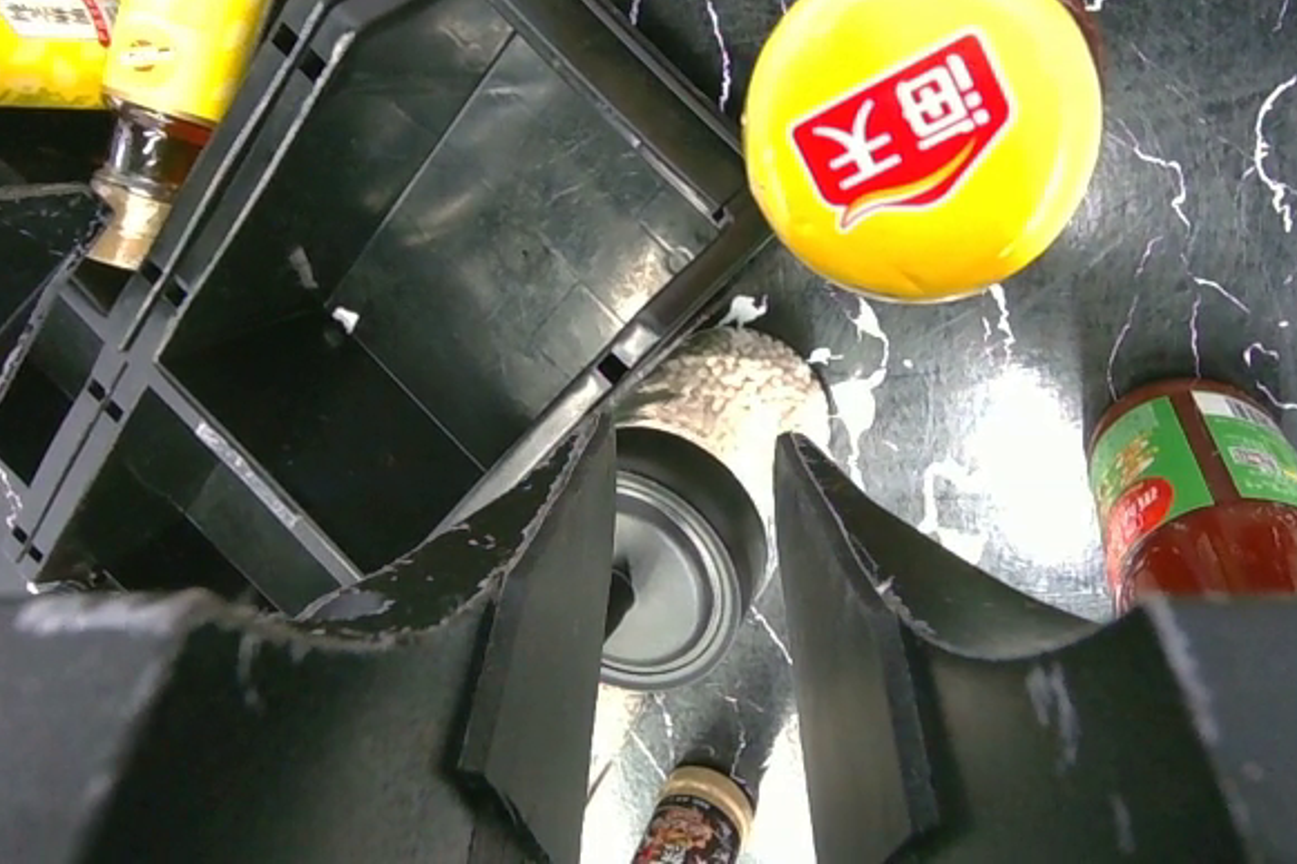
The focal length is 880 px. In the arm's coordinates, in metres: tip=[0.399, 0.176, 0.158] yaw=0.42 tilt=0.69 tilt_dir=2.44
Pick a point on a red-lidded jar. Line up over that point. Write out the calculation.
Red-lidded jar: at (1211, 505)
Where the gripper would land: (844, 288)
Error right in the image ~ 0.094 m
Error up in the image ~ -0.027 m
Image right, in the arm's axes = (cos(yaw), sin(yaw)) = (cos(0.42), sin(0.42)) = (0.913, 0.408)
Image up, in the arm's axes = (-sin(yaw), cos(yaw)) = (-0.408, 0.913)
Move = error right * image right + error up * image up = 0.094 * (0.913, 0.408) + (-0.027) * (-0.408, 0.913) = (0.097, 0.014) m
Target = tip + move = (0.399, 0.176) + (0.097, 0.014) = (0.496, 0.190) m
Length of the move = sqrt(0.097**2 + 0.014**2) = 0.098 m
Lined up before the move (within 0.02 m)? 0.098 >= 0.02, so no
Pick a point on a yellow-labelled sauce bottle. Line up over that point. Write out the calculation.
Yellow-labelled sauce bottle: at (41, 25)
Where the gripper would land: (844, 288)
Error right in the image ~ -0.226 m
Error up in the image ~ 0.082 m
Image right, in the arm's axes = (cos(yaw), sin(yaw)) = (cos(0.42), sin(0.42)) = (0.913, 0.408)
Image up, in the arm's axes = (-sin(yaw), cos(yaw)) = (-0.408, 0.913)
Move = error right * image right + error up * image up = -0.226 * (0.913, 0.408) + 0.082 * (-0.408, 0.913) = (-0.240, -0.017) m
Target = tip + move = (0.399, 0.176) + (-0.240, -0.017) = (0.159, 0.159) m
Length of the move = sqrt((-0.240)**2 + (-0.017)**2) = 0.241 m
Lined up before the move (within 0.02 m)? 0.241 >= 0.02, so no
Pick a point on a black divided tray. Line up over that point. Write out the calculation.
Black divided tray: at (467, 210)
Where the gripper would land: (844, 288)
Error right in the image ~ -0.135 m
Error up in the image ~ 0.022 m
Image right, in the arm's axes = (cos(yaw), sin(yaw)) = (cos(0.42), sin(0.42)) = (0.913, 0.408)
Image up, in the arm's axes = (-sin(yaw), cos(yaw)) = (-0.408, 0.913)
Move = error right * image right + error up * image up = -0.135 * (0.913, 0.408) + 0.022 * (-0.408, 0.913) = (-0.132, -0.035) m
Target = tip + move = (0.399, 0.176) + (-0.132, -0.035) = (0.267, 0.141) m
Length of the move = sqrt((-0.132)**2 + (-0.035)**2) = 0.137 m
Lined up before the move (within 0.02 m)? 0.137 >= 0.02, so no
